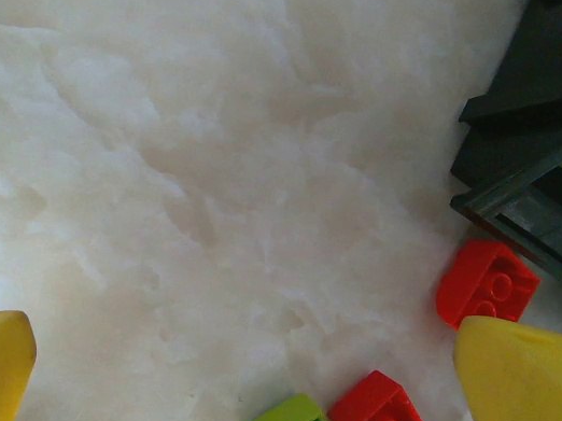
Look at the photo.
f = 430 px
<question>How far to go forward till I'm level with the red lego at (488, 282) (centimeters)?</question>
<answer>~9.0 cm</answer>
<question>Should you shift left or right to be lined up with the red lego at (488, 282)?</question>
<answer>right</answer>
